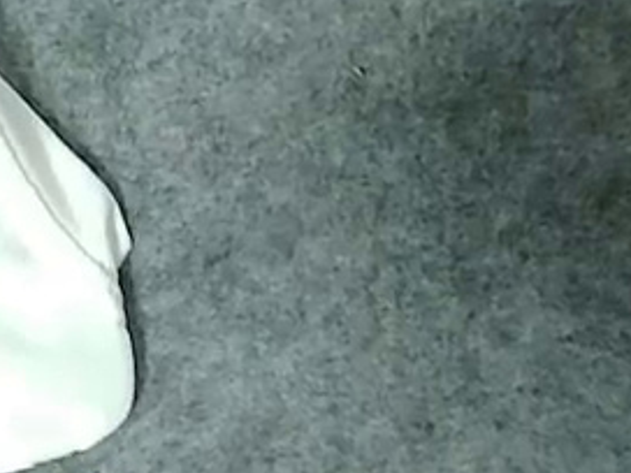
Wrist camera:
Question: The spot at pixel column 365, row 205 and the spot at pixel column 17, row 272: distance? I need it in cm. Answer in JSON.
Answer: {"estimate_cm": 8.6}

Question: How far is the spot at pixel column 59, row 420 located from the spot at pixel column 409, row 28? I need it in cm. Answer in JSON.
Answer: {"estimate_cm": 12.7}

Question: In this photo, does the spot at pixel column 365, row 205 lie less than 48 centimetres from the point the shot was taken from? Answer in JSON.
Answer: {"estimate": true}

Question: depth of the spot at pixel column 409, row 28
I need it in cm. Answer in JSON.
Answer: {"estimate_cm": 26.3}

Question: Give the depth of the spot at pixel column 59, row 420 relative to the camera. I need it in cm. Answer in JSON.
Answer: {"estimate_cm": 24.7}

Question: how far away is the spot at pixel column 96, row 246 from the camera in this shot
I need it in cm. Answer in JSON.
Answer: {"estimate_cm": 25.1}

